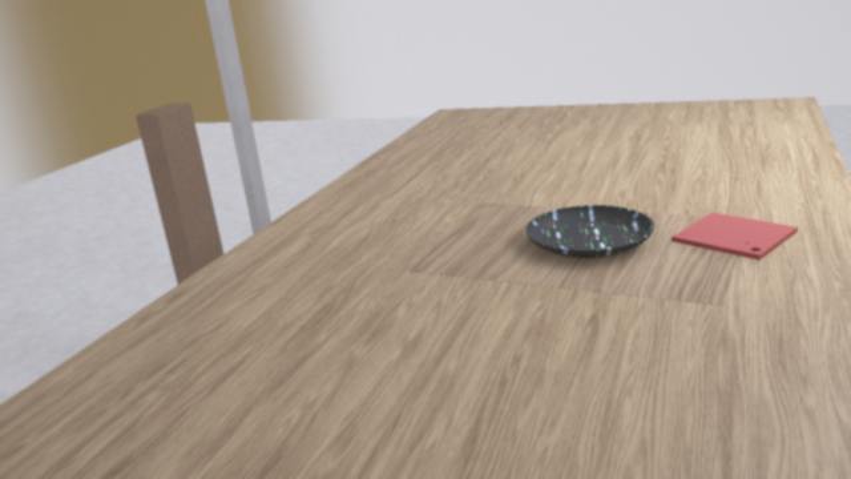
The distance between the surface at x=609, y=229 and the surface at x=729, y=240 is 17.6 cm.
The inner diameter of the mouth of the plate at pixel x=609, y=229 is 18.2 cm.
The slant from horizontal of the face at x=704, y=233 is 0°.
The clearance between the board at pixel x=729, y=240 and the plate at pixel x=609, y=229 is 2.8 cm.
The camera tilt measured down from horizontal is 21°.
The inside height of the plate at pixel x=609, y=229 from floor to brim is 2.1 cm.
